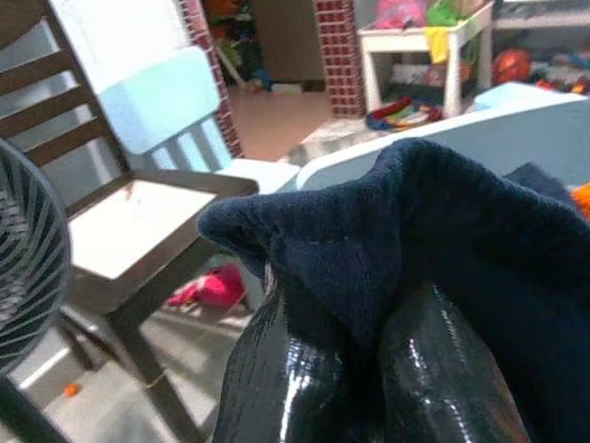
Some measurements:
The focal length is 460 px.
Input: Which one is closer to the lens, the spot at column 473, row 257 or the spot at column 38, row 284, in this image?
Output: the spot at column 473, row 257
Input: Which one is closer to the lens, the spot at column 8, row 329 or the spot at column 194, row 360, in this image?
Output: the spot at column 8, row 329
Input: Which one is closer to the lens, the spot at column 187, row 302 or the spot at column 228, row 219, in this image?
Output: the spot at column 228, row 219
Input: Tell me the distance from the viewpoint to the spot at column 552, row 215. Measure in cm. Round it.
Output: 10 centimeters
